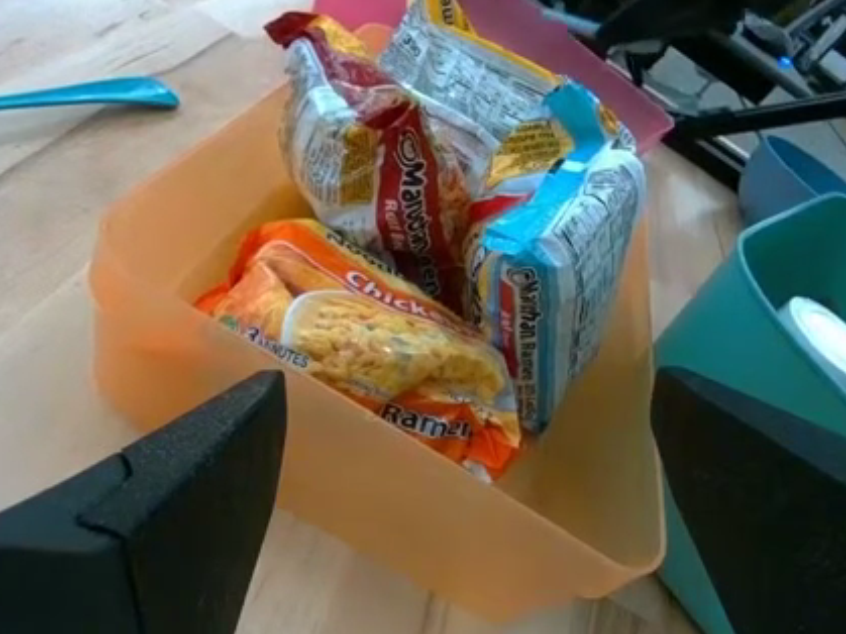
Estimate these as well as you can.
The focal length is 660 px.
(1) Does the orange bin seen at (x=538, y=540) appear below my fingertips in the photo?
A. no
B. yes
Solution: B
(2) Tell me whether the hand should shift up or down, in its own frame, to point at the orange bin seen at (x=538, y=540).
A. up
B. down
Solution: B
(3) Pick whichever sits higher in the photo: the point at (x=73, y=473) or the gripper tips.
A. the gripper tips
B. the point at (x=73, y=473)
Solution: A
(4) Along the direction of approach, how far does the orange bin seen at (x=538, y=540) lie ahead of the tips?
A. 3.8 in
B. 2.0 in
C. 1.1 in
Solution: B
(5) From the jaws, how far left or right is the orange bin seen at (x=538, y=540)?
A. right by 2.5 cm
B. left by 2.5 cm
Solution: A
